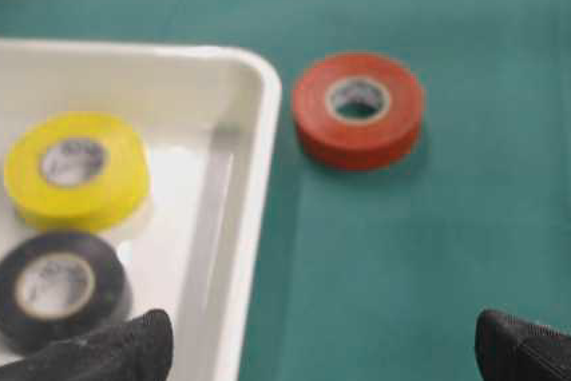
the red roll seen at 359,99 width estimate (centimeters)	7.2
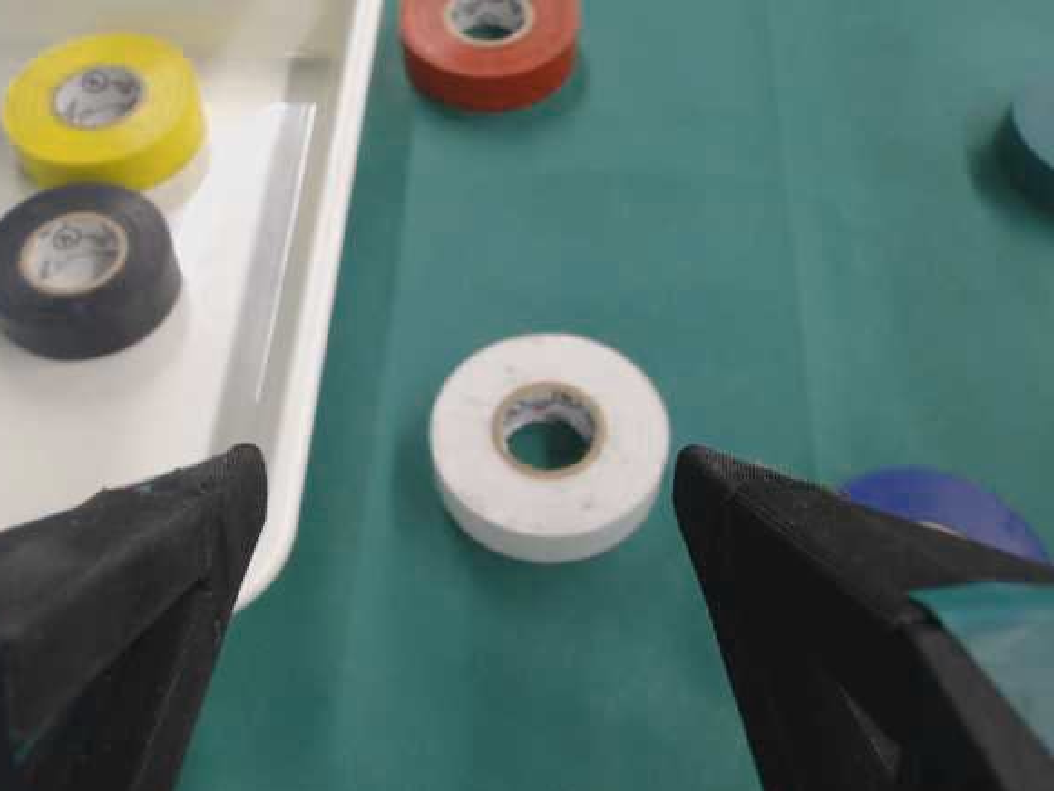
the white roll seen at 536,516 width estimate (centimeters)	7.5
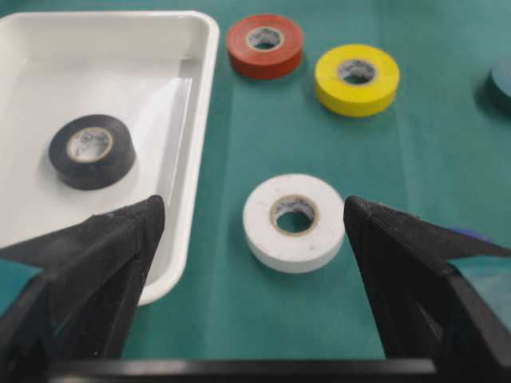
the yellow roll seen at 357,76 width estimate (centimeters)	7.3
